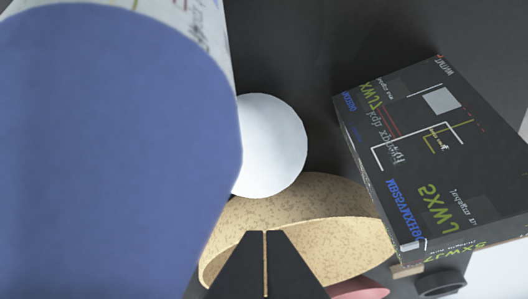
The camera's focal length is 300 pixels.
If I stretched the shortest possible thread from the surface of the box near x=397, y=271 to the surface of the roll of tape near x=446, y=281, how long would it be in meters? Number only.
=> 0.11
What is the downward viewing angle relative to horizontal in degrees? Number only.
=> 39
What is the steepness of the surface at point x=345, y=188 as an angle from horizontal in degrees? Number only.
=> 74
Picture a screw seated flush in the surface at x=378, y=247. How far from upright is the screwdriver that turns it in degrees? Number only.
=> 86
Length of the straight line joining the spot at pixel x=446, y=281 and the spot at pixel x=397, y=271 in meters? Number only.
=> 0.16
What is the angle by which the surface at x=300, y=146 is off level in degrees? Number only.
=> 61
